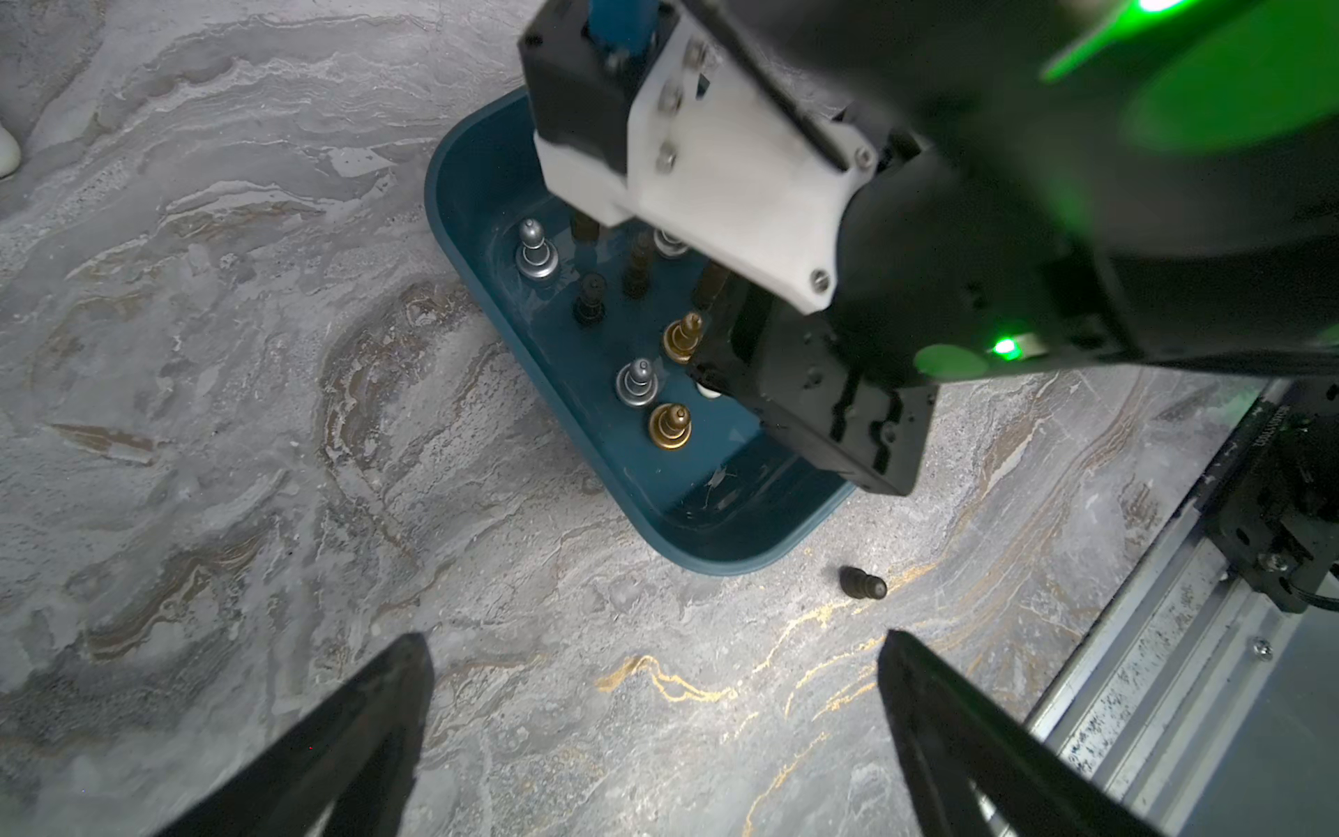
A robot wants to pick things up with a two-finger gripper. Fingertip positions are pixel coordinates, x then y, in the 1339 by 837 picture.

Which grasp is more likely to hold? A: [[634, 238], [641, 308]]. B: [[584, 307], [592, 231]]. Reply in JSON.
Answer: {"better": "A", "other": "misses"}

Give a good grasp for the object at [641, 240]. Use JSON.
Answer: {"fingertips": [[606, 276], [669, 271]]}

